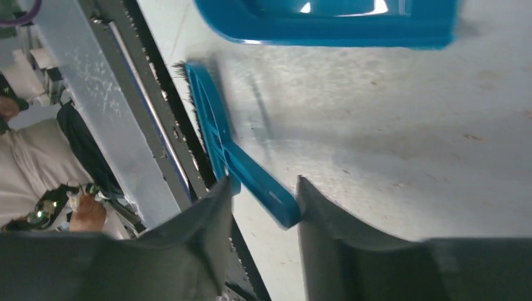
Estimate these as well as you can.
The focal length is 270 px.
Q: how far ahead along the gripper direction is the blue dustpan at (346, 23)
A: ~3.0 cm
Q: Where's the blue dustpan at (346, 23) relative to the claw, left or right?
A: right
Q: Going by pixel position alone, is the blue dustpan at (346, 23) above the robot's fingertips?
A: yes
